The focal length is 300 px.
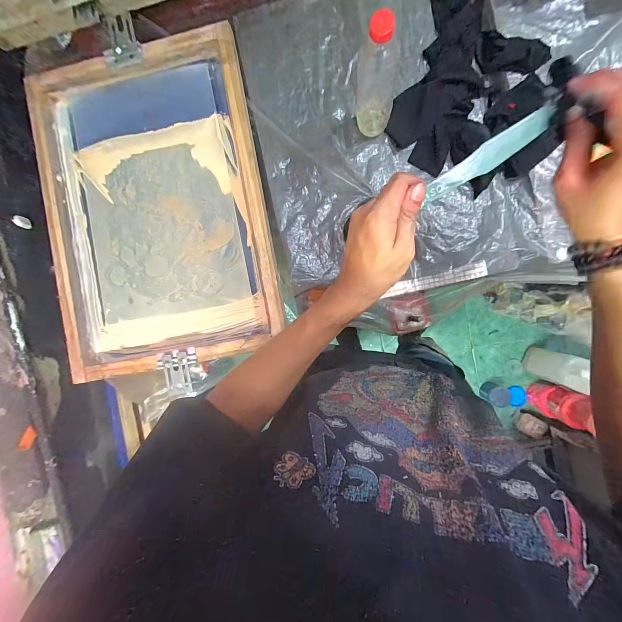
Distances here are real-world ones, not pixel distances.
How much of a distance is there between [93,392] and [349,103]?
1.149 metres

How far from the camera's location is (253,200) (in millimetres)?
598

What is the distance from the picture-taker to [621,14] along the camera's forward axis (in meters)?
0.569

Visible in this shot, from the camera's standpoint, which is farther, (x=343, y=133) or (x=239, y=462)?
(x=343, y=133)

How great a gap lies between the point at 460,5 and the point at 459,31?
0.054m

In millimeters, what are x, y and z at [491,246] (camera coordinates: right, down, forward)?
(351, -125, 590)

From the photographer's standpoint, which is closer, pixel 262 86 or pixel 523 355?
pixel 262 86

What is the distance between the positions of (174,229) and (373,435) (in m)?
0.598

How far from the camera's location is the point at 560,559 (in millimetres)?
170

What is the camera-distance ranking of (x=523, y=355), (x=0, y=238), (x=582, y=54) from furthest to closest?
(x=523, y=355), (x=0, y=238), (x=582, y=54)

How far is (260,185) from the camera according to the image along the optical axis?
625mm

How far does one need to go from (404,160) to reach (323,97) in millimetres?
212

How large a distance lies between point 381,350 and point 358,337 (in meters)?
0.132

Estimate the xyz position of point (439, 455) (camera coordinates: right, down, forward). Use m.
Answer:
(0.107, 0.119, 0.251)

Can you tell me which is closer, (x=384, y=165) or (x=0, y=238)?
(x=384, y=165)

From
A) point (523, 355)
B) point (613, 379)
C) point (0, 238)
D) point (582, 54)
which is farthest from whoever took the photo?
point (523, 355)

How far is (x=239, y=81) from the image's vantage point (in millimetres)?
613

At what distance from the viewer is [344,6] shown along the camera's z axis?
2.034 feet

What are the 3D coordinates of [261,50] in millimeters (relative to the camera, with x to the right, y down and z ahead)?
(-105, -548, 640)

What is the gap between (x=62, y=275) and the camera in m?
0.639

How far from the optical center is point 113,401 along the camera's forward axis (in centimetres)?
108.5

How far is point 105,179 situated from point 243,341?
1.552ft

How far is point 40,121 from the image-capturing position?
638mm
